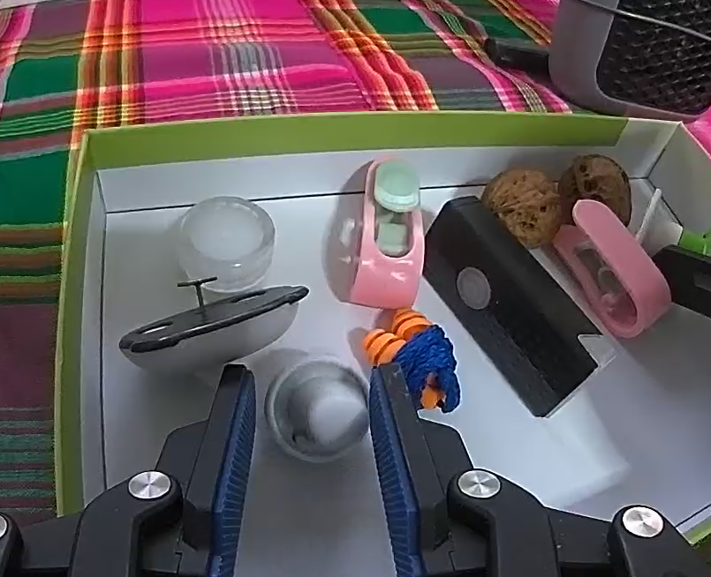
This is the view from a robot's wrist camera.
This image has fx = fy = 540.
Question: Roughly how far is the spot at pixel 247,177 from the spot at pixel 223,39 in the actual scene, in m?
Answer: Around 0.123 metres, point to point.

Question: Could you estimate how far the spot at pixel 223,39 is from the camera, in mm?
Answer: Estimated at 245 millimetres.

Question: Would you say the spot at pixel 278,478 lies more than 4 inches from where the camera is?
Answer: Yes.

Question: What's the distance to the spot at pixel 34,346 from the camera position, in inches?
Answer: Approximately 5.3 inches.

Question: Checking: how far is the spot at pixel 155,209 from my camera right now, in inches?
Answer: I'd say 6.6 inches.

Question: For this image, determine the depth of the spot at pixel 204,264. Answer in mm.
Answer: Approximately 140 millimetres.

